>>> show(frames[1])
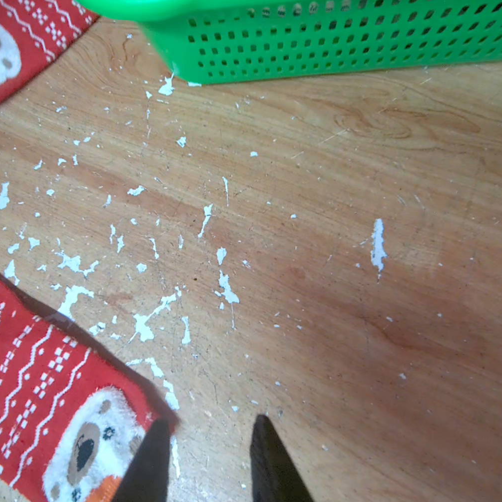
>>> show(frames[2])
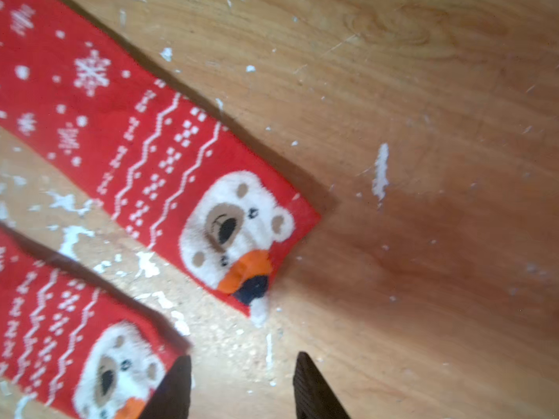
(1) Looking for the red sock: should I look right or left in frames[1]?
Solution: Left.
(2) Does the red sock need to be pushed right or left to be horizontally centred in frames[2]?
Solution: Right.
